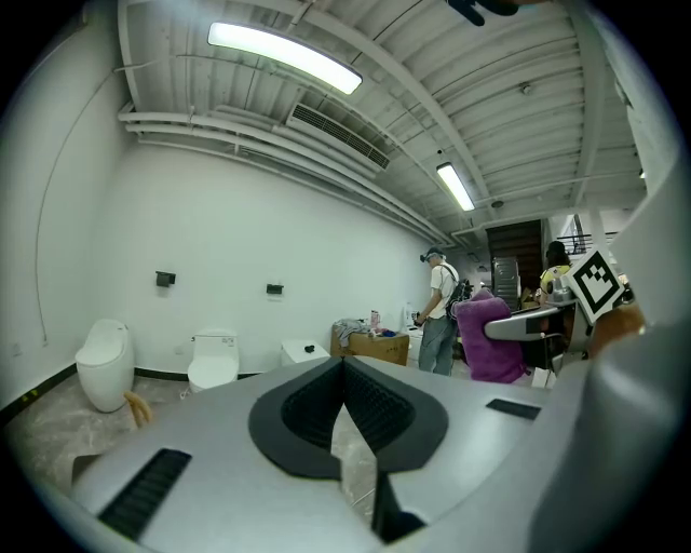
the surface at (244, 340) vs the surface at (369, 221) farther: The surface at (369, 221)
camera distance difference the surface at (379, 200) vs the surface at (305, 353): 0.83 meters
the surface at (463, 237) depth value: 3.38 meters
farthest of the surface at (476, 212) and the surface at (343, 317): The surface at (476, 212)
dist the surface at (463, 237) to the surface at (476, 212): 0.91 meters
